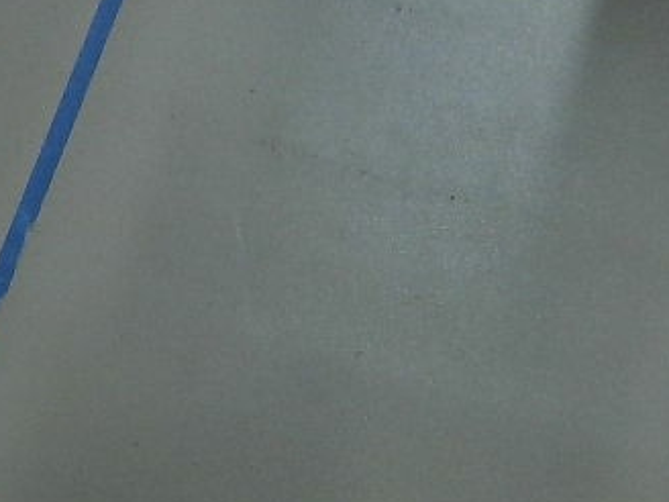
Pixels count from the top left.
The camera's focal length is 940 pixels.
Q: What depth does the camera see the point at [629, 254] at? (in mm) Answer in a sentence.
A: The camera is 415mm from the point at [629, 254].
Q: what is distance of the point at [219, 354] to the camera
(in mm) Tell me briefly.
A: Close to 392mm.
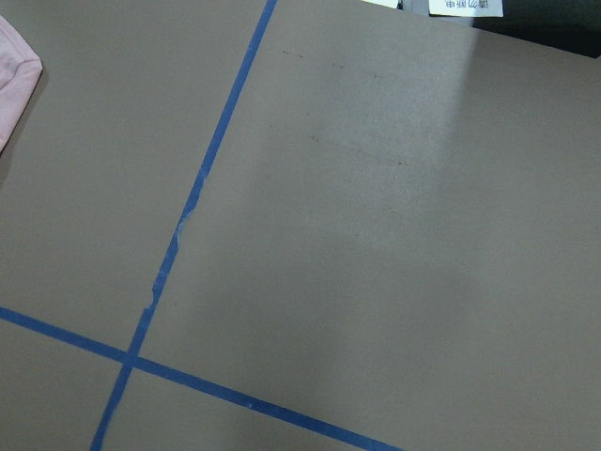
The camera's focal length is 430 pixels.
Q: What depth does the camera see the point at [339, 285] at? (in mm) Answer in a sentence.
A: The camera is 386mm from the point at [339, 285].
Q: what is distance of the point at [245, 332] to the camera
(in mm) Tell me briefly.
A: Close to 381mm.
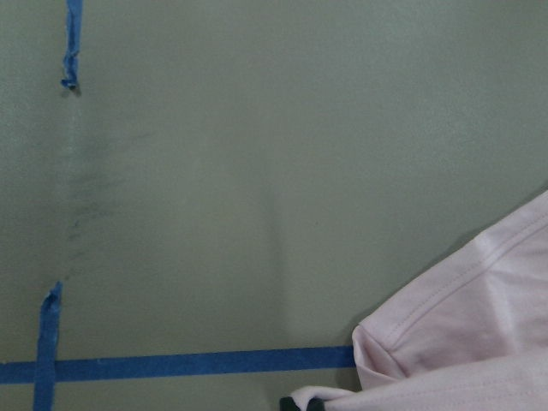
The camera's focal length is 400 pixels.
Q: What depth does the camera see the point at [128, 386] at? (in mm) Answer in a sentence.
A: The camera is 192mm from the point at [128, 386].
Q: what is distance of the point at [277, 87] to the camera
(in mm) Tell me briefly.
A: Close to 226mm.
